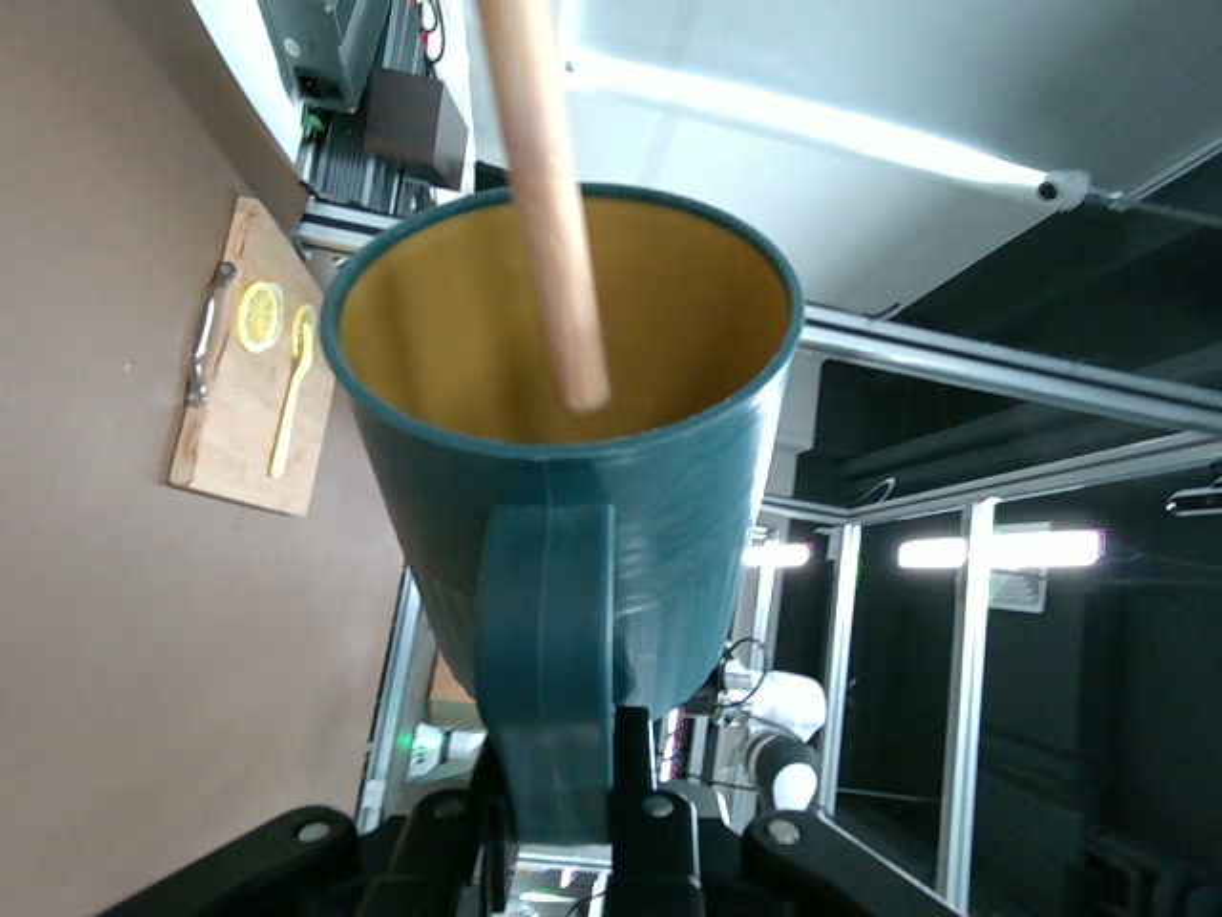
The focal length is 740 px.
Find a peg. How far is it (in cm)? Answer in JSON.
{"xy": [545, 201], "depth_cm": 12.3}
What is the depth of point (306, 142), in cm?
73.0
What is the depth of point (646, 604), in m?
0.122
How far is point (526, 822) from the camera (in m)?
0.124
